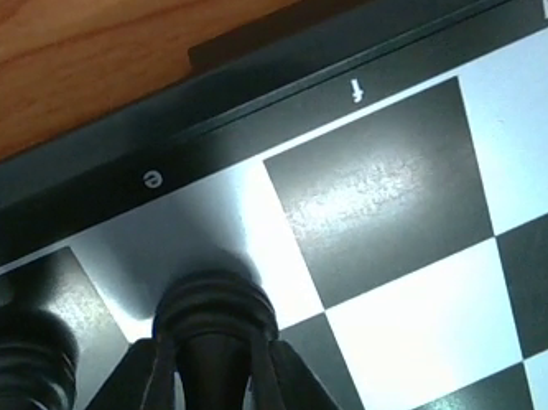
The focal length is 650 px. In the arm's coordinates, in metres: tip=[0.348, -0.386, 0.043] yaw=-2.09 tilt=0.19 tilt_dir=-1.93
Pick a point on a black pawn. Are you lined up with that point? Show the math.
Black pawn: pixel (15, 384)
Going straight down, the gripper lands at: (214, 376)
Offset right in the picture ~ -0.029 m
Offset up in the picture ~ 0.000 m
Picture right, in the arm's axes = (cos(yaw), sin(yaw)) = (cos(-2.09), sin(-2.09)) = (-0.496, -0.868)
Picture up, in the arm's axes = (-sin(yaw), cos(yaw)) = (0.868, -0.496)
Move = offset right * picture right + offset up * picture up = -0.029 * (-0.496, -0.868) + 0.000 * (0.868, -0.496) = (0.014, 0.025) m
Target = tip + move = (0.348, -0.386) + (0.014, 0.025) = (0.362, -0.361) m
Distance to move = sqrt(0.014**2 + 0.025**2) = 0.029 m
Lined up (within 0.02 m)? 0.029 >= 0.02, so no
